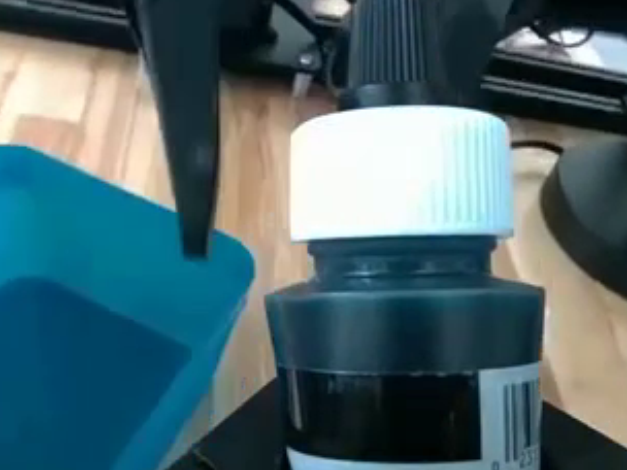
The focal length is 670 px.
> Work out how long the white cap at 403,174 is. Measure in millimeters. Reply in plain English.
The object referred to as the white cap at 403,174 is roughly 25 millimeters long.
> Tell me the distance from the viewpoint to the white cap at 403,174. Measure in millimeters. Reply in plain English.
In this image, the depth of the white cap at 403,174 is roughly 71 millimeters.
